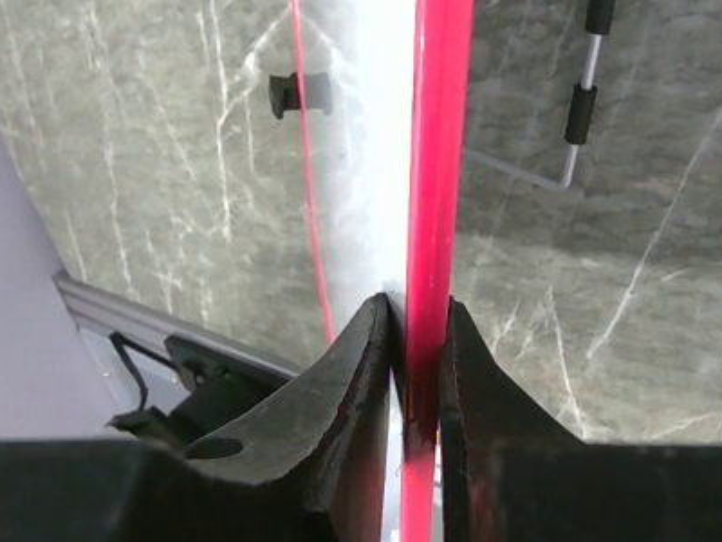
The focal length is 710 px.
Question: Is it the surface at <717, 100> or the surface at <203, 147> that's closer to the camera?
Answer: the surface at <717, 100>

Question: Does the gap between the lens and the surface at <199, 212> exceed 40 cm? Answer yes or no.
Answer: yes

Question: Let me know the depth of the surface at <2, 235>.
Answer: 78.1 cm

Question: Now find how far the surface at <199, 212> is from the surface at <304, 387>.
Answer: 48.5 cm

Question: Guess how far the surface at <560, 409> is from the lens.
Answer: 43.3 cm

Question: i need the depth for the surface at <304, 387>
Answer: 9.8 cm

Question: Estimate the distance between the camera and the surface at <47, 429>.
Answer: 88.6 cm

